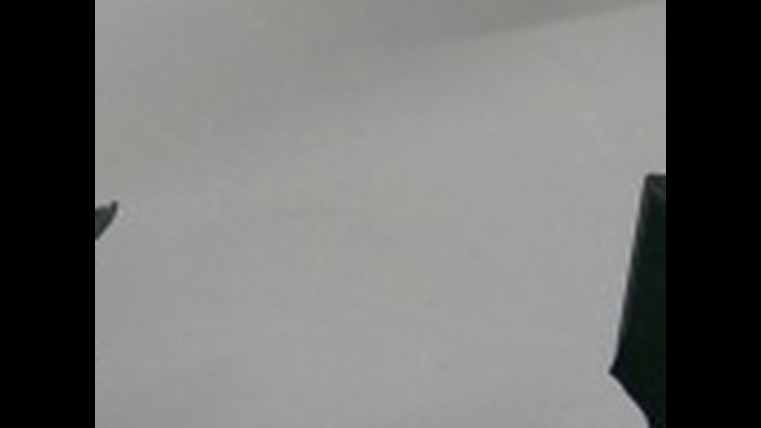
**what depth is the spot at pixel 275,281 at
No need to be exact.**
22 cm

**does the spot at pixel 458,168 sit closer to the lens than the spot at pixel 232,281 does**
no

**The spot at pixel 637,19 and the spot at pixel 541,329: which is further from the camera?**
the spot at pixel 637,19

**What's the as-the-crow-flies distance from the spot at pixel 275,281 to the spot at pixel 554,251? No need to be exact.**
7 cm

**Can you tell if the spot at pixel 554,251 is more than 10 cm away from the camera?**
yes

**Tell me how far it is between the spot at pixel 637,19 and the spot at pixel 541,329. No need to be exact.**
15 cm

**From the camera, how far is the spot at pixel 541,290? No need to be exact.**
23 cm

